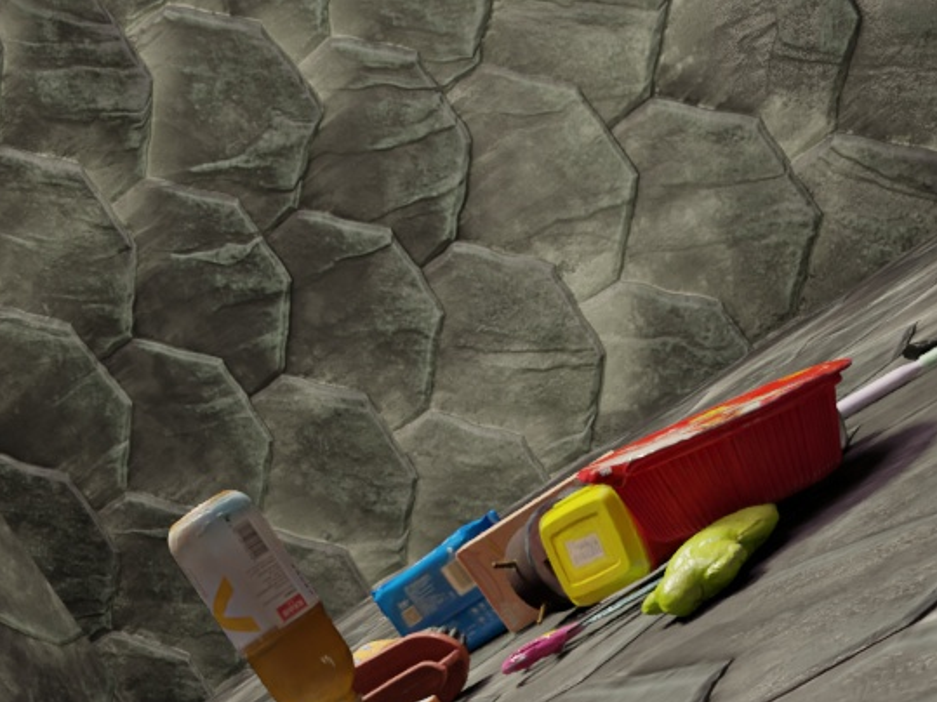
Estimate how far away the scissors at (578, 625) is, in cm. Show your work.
Edges: (501, 667), (664, 575)
True size across the line of sight ≈ 12.7 cm
Apparent size = √((664 − 501)² + (667 − 575)²) = 187 px
Focal length ≈ 1600 px
Distance = focal length × true size ÷ apparent size = 1600 × 12.7 ÷ 187 = 108.7 cm
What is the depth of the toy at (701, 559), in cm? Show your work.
Edges: (656, 615), (769, 503)
True size across the line of sight ≈ 9.2 cm
Apparent size = √((769 − 656)² + (615 − 503)²) = 159 px
Distance = focal length × true size ÷ apparent size = 1600 × 9.2 ÷ 159 = 92.6 cm
